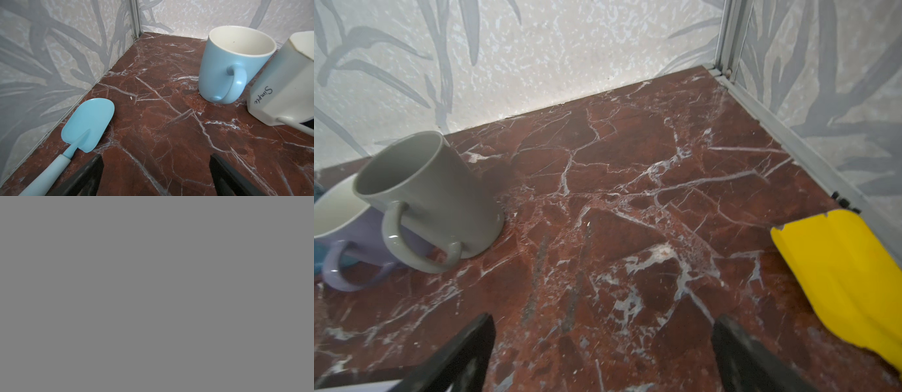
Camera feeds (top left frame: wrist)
**Question:** which way to nudge the arm for the light blue mug at pixel column 226, row 68, left or right
**Answer:** right

**Question:** Check the wrist cam and decide if the hand goes up or down to aim at the light blue mug at pixel column 226, row 68.
**Answer:** up

**Question:** Estimate how much forward motion is left before the fingertips draw even with the light blue mug at pixel column 226, row 68.
**Answer:** 0.084 m

